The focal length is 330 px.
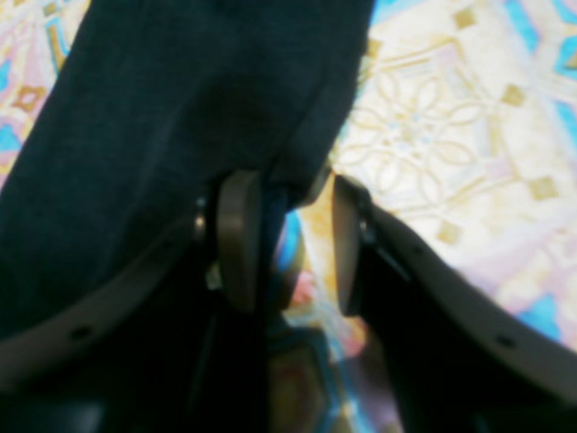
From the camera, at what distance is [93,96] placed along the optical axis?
0.130m

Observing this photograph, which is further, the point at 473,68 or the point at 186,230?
the point at 473,68

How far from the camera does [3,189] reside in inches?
5.59

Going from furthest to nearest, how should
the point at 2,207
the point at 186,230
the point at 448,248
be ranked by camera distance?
1. the point at 2,207
2. the point at 448,248
3. the point at 186,230

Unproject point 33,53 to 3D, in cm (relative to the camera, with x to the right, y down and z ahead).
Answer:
(-12.3, -7.9, 15.8)

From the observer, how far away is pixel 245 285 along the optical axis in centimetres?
9.1

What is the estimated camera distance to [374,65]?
0.126 m

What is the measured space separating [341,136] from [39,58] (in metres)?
0.150

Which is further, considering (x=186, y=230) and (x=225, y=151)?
(x=225, y=151)

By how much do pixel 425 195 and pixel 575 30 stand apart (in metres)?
0.075

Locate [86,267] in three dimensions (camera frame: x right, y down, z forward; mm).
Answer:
(-76, 19, 124)

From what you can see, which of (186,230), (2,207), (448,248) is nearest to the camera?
(186,230)

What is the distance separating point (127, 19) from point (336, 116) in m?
0.102

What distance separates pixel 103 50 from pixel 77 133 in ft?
0.122

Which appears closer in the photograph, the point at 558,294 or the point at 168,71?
the point at 558,294

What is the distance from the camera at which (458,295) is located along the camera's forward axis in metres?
0.065

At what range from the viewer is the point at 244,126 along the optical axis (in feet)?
0.384

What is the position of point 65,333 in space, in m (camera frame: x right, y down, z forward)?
(-0.038, 0.020, 0.056)

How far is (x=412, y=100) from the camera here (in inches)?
4.79

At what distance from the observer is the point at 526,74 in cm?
11.4

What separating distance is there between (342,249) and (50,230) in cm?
11.2

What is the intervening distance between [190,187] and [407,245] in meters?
0.078

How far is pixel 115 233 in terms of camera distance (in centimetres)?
12.3
